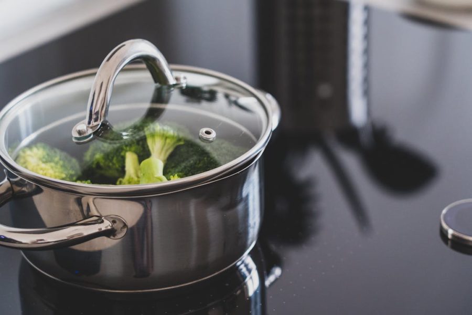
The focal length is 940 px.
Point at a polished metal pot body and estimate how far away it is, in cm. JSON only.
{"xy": [150, 232], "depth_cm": 67.6}
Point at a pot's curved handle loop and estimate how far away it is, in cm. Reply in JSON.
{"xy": [111, 74], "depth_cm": 70.7}
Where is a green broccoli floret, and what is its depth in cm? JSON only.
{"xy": [200, 157], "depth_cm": 72.1}
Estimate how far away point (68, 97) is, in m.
0.80
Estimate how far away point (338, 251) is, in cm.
78.6
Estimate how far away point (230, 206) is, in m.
0.70
